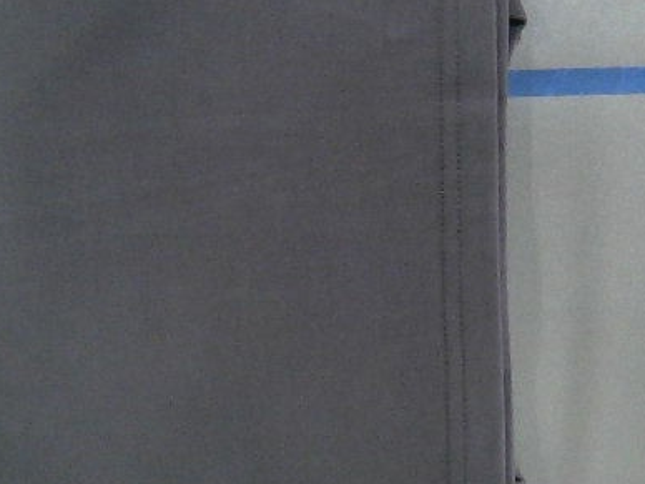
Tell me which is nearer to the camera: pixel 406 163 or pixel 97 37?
pixel 406 163

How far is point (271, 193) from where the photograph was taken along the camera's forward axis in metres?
0.290

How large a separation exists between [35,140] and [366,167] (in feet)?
0.430

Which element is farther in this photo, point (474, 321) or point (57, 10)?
point (57, 10)

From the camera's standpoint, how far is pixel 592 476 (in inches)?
10.78

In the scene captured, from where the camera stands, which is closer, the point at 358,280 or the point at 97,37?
the point at 358,280

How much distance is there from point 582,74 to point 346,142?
9.0cm

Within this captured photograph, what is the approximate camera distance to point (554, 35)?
28.6cm

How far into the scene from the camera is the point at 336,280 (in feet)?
0.932

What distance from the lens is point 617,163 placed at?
280mm

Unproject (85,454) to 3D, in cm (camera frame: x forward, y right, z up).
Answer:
(29.5, -9.1, -8.2)

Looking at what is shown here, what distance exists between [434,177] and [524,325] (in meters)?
0.064

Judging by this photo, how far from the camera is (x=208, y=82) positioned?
29.8 cm

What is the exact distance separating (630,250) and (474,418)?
0.274 ft

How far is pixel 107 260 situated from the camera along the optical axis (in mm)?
298

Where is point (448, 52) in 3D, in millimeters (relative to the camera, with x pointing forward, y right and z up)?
(283, 46, 69)

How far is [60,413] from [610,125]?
0.234 m

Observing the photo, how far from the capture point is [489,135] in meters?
0.282

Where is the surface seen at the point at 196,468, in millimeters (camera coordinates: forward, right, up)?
(289, -47, -86)

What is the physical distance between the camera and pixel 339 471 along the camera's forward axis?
28.2 centimetres

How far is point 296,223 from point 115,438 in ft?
0.354
